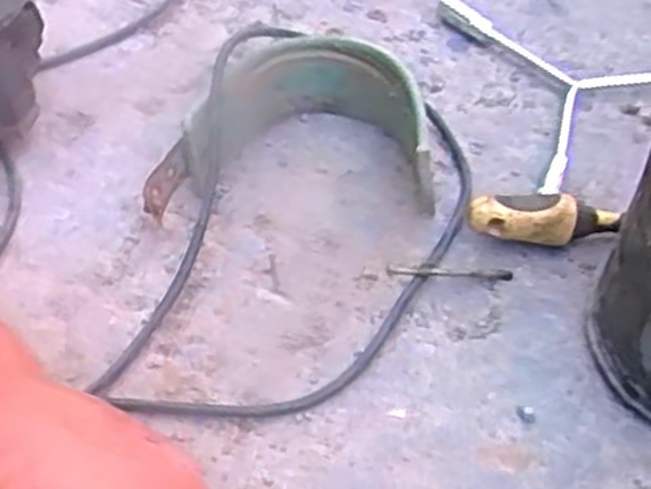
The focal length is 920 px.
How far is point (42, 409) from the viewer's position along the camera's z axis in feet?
0.98

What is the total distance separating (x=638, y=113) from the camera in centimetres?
69.2

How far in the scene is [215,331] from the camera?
55.1cm

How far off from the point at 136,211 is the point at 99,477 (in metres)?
0.34

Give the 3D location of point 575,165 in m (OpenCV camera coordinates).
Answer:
(0.177, -0.056, 0.657)

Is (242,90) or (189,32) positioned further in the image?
(189,32)

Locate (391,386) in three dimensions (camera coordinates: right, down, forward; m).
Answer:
(0.038, 0.081, 0.528)

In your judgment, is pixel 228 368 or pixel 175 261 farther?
pixel 175 261

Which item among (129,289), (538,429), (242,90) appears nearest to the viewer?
(538,429)

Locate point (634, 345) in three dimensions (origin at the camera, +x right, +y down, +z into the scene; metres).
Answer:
(0.166, 0.055, 0.499)

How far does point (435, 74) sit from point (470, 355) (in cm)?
26.5

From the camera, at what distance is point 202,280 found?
0.58 metres

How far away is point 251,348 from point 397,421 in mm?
96

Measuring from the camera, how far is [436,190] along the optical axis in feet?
2.09

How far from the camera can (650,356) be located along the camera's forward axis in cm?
48.7

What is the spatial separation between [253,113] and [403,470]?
0.29m

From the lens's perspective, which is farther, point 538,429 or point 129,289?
point 129,289

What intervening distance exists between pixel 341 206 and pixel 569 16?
29.6cm

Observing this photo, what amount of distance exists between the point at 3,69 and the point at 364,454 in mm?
344

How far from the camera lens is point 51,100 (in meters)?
0.68

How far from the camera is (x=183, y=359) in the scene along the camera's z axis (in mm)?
537

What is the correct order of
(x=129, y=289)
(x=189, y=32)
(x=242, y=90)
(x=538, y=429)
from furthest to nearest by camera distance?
(x=189, y=32)
(x=242, y=90)
(x=129, y=289)
(x=538, y=429)

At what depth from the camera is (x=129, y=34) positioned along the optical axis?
745 mm
